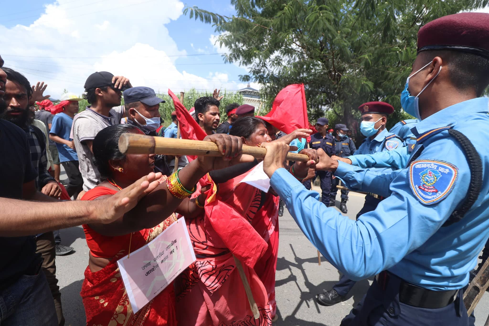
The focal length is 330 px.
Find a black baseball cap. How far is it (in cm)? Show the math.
Location: (100, 80)
Endpoints: (85, 81), (127, 87)
Size in the image = sqrt((127 - 85)^2 + (87 - 81)^2) = 42 px
True size: about 23.2 cm
Distance = focal length * true size / size in the image = 330 * 23.2 / 42 = 182.3 cm
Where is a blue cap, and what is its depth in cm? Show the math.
Location: (141, 96)
Endpoints: (122, 93), (164, 99)
Size in the image = sqrt((164 - 122)^2 + (99 - 93)^2) = 42 px
True size: about 24.5 cm
Distance = focal length * true size / size in the image = 330 * 24.5 / 42 = 192.5 cm
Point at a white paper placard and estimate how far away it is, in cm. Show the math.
Location: (156, 264)
Endpoints: (128, 296), (187, 229)
Size in the image = sqrt((187 - 128)^2 + (296 - 229)^2) = 89 px
True size: about 28.1 cm
Distance = focal length * true size / size in the image = 330 * 28.1 / 89 = 104.2 cm
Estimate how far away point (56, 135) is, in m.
2.688
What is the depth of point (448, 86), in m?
0.871
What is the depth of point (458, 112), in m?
0.841
